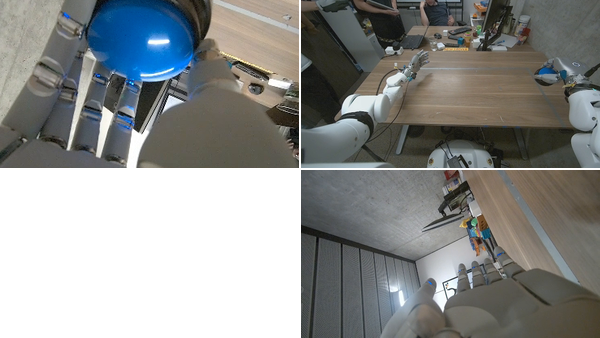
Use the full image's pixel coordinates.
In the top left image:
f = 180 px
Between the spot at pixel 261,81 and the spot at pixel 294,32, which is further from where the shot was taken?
The spot at pixel 261,81
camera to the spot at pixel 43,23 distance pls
62.1 cm
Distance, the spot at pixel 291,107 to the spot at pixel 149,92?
61.8 cm
